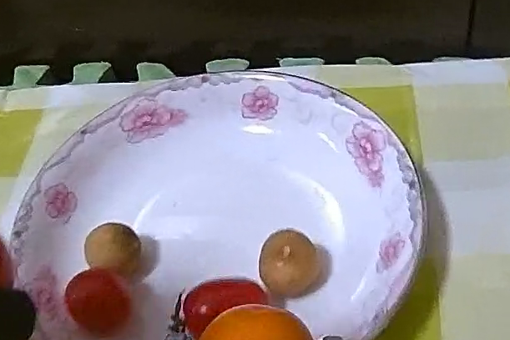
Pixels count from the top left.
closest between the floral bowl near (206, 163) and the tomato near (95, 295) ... tomato
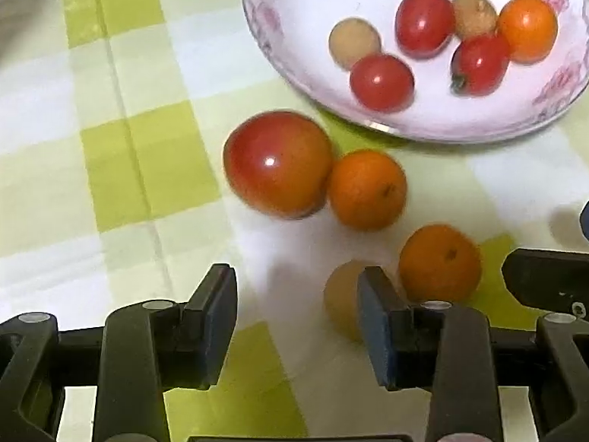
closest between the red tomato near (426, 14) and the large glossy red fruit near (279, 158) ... large glossy red fruit
